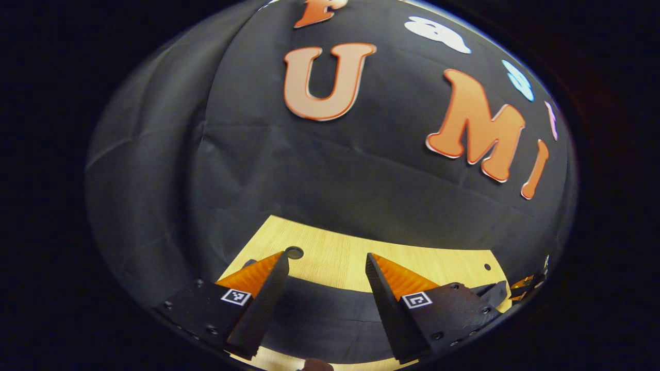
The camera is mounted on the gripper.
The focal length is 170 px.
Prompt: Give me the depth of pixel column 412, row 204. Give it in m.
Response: About 0.464 m.

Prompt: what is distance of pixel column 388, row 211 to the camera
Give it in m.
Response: About 0.499 m.

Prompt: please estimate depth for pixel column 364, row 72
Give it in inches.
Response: About 12.8 in.

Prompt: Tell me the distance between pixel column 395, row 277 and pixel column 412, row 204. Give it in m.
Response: About 0.420 m.

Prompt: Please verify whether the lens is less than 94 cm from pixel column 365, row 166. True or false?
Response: True.

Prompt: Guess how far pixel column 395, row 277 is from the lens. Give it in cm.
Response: About 10.1 cm.

